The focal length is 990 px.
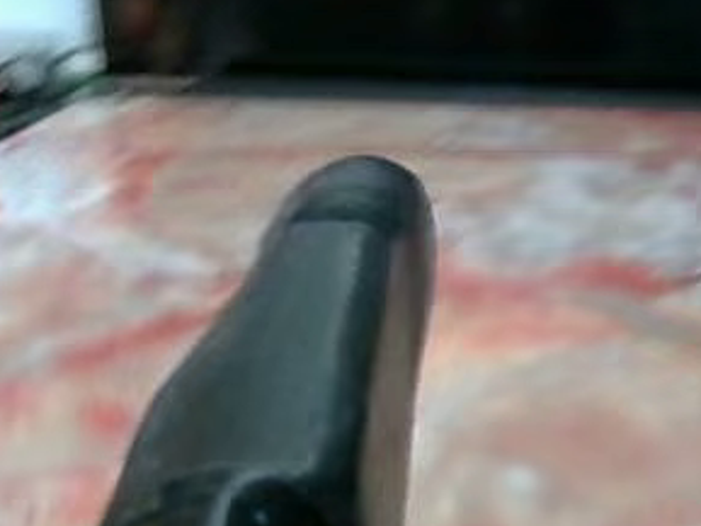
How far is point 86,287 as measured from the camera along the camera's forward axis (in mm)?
511

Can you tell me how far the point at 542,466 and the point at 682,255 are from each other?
0.217m

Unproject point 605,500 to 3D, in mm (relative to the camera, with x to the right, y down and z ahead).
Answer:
(86, 81, 327)

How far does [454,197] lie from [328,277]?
0.554m

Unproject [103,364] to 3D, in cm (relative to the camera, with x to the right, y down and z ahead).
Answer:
(-10.5, 4.3, 43.5)

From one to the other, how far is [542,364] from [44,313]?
0.776 feet

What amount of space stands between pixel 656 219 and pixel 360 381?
0.538 metres

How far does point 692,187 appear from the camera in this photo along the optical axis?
2.059 feet

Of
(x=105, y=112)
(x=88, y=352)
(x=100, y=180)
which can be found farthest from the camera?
(x=105, y=112)

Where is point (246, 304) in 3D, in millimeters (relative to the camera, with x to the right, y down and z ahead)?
(-7, 3, 71)

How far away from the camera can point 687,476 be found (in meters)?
0.337

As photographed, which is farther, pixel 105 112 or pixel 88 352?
pixel 105 112

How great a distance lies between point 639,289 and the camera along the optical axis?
1.576 feet

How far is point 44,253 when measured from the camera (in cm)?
55.5

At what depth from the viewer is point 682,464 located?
0.344 m

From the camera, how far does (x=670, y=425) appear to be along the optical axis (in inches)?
14.47

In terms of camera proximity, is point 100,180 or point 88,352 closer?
point 88,352

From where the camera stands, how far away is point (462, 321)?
1.494ft

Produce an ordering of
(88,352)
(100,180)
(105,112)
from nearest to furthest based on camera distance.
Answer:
(88,352) → (100,180) → (105,112)

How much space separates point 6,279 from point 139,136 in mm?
295

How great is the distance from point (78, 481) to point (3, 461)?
0.033 meters

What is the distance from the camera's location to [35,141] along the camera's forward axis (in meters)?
0.783
